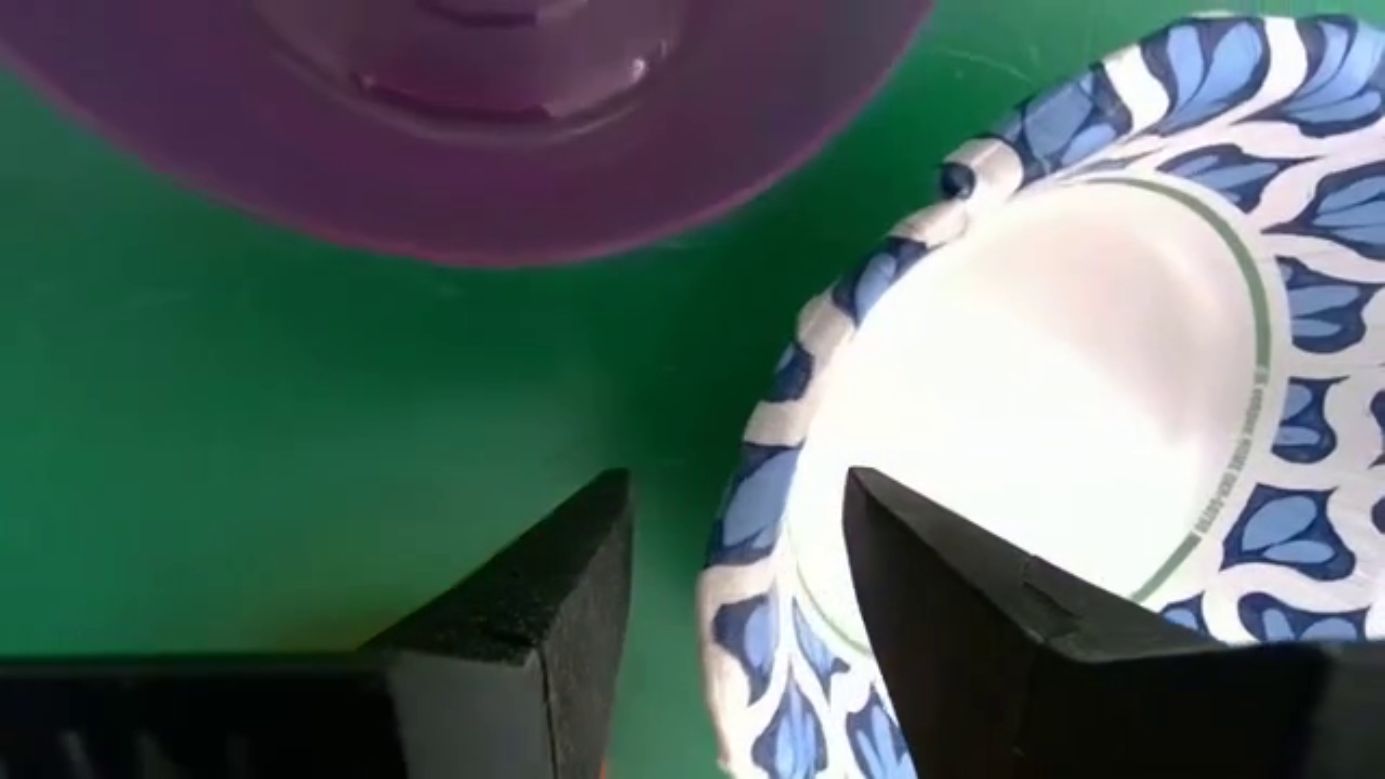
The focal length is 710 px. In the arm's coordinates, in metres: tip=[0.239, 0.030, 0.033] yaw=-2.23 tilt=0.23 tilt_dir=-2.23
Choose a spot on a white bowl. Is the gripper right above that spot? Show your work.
White bowl: pixel (1061, 412)
Where the gripper would land: (704, 422)
Gap right in the image ≈ 0.077 m
Gap up in the image ≈ -0.001 m
Image right, in the arm's axes = (cos(yaw), sin(yaw)) = (cos(-2.23), sin(-2.23)) = (-0.612, -0.790)
Image up, in the arm's axes = (-sin(yaw), cos(yaw)) = (0.790, -0.612)
Move = gap right · image right + gap up · image up = 0.077 · (-0.612, -0.790) + (-0.001) · (0.790, -0.612) = (-0.048, -0.060) m
Target = tip + move = (0.239, 0.030) + (-0.048, -0.060) = (0.191, -0.030) m
Distance to move = √((-0.048)² + (-0.060)²) = 0.077 m
Lined up (within 0.02 m)? 0.077 ≥ 0.02, so no
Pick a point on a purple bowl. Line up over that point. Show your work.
Purple bowl: pixel (466, 98)
Where the gripper would land: (704, 422)
Gap right in the image ≈ -0.040 m
Gap up in the image ≈ 0.059 m
Image right, in the arm's axes = (cos(yaw), sin(yaw)) = (cos(-2.23), sin(-2.23)) = (-0.612, -0.790)
Image up, in the arm's axes = (-sin(yaw), cos(yaw)) = (0.790, -0.612)
Move = gap right · image right + gap up · image up = -0.040 · (-0.612, -0.790) + 0.059 · (0.790, -0.612) = (0.071, -0.005) m
Target = tip + move = (0.239, 0.030) + (0.071, -0.005) = (0.310, 0.025) m
Distance to move = √(0.071² + (-0.005)²) = 0.071 m
Already lined up (within 0.02 m)? 0.071 ≥ 0.02, so no
